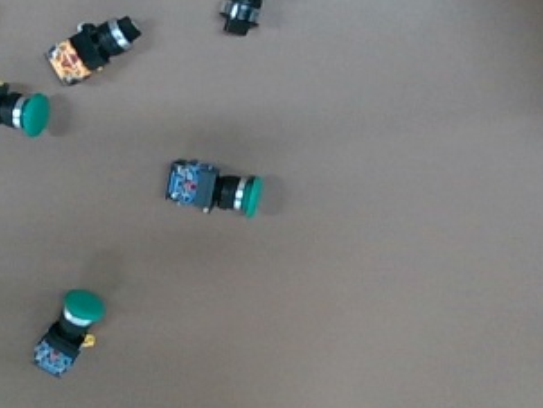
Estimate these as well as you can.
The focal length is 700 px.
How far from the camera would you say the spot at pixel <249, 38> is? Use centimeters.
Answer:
59.1
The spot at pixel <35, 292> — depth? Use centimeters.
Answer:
66.0
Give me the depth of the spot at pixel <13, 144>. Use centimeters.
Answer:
62.4
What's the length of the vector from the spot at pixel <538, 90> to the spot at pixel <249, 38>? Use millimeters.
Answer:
254
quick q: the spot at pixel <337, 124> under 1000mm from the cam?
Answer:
Yes.
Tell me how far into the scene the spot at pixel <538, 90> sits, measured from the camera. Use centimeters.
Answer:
59.3
